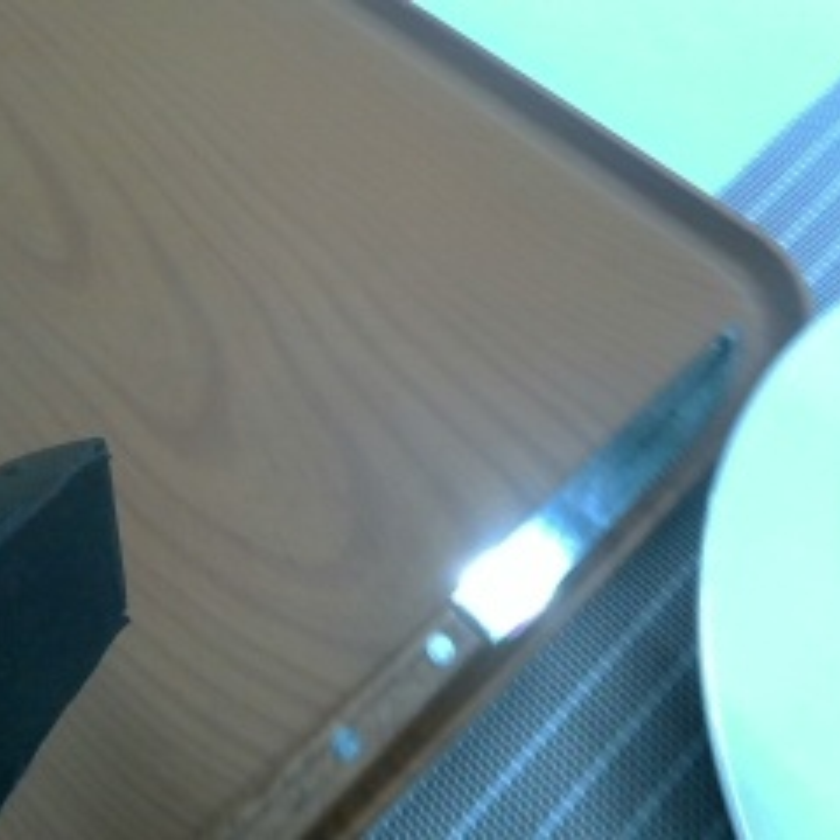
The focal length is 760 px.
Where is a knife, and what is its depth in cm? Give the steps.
Pixel: (512, 575)
Edges: (463, 575), (520, 632)
Span in the image = √((520 − 463)² + (632 − 575)²) = 81 px
Physical span ≈ 1.8 cm
Distance from the camera = focal length × physical span ÷ span in the image = 760 × 1.8 ÷ 81 = 16.9 cm
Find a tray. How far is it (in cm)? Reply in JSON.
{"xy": [229, 236], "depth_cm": 22.8}
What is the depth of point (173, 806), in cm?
16.0
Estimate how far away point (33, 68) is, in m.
0.265
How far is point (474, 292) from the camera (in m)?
0.216
